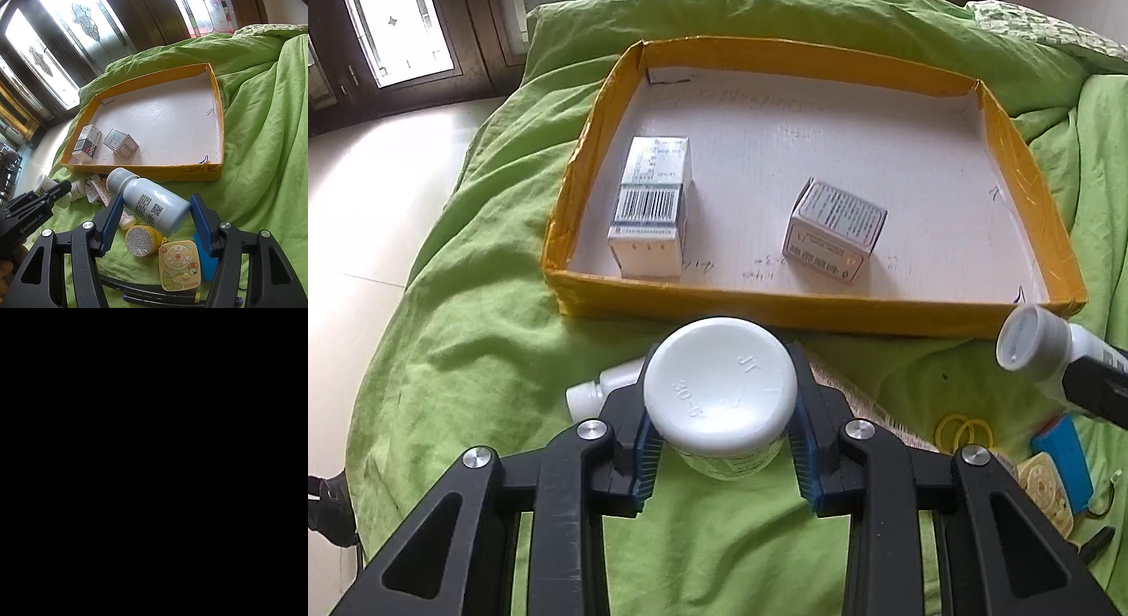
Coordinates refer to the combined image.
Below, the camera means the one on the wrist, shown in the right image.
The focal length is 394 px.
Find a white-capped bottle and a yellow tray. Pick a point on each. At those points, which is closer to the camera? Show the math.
White-capped bottle: at (721, 396), depth ≈ 7.7 cm
Yellow tray: at (1031, 166), depth ≈ 22.3 cm
Depths: 7.7 < 22.3
Answer: white-capped bottle
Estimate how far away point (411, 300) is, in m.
0.190
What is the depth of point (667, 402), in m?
0.076
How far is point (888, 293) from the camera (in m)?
0.208
